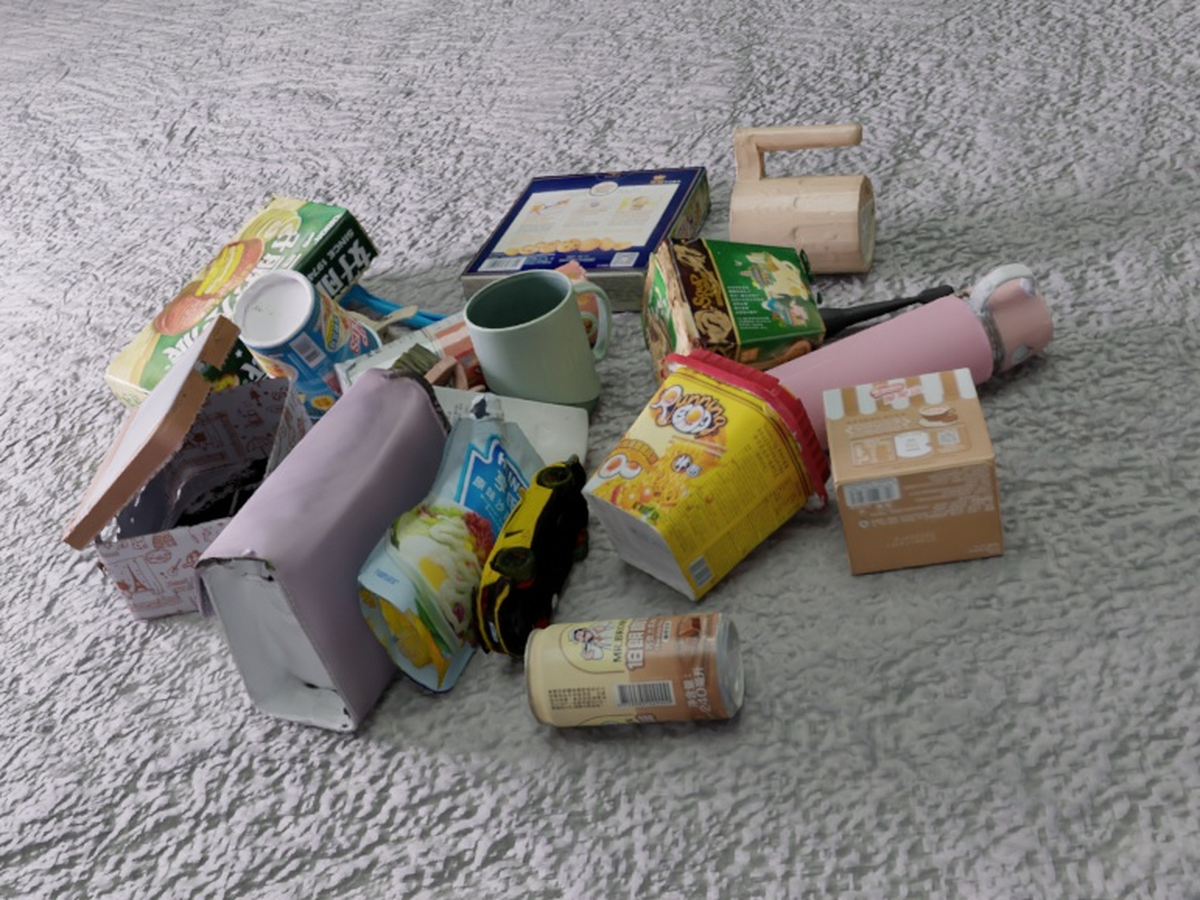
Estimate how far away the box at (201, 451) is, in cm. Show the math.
Endpoints: (280, 381), (137, 619)
Real size ≈ 20.3 cm
Apparent size = √((280 - 137)² + (619 - 381)²) = 278 px
Focal length ≈ 1430 px
Depth = focal length × real size / apparent size = 1430 × 20.3 / 278 = 104.4 cm
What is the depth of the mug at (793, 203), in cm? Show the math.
Endpoints: (817, 124), (818, 274)
Real size ≈ 12.2 cm
Apparent size = √((818 - 817)² + (274 - 124)²) = 150 px
Depth = focal length × real size / apparent size = 1430 × 12.2 / 150 = 116.3 cm
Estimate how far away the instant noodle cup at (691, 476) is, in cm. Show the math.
Endpoints: (776, 380), (648, 575)
Real size ≈ 14.8 cm
Apparent size = √((776 - 648)² + (575 - 380)²) = 233 px
Depth = focal length × real size / apparent size = 1430 × 14.8 / 233 = 90.8 cm
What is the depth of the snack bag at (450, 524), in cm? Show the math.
Endpoints: (496, 399), (396, 664)
Real size ≈ 18.2 cm
Apparent size = √((496 - 396)² + (664 - 399)²) = 283 px
Depth = focal length × real size / apparent size = 1430 × 18.2 / 283 = 92.0 cm
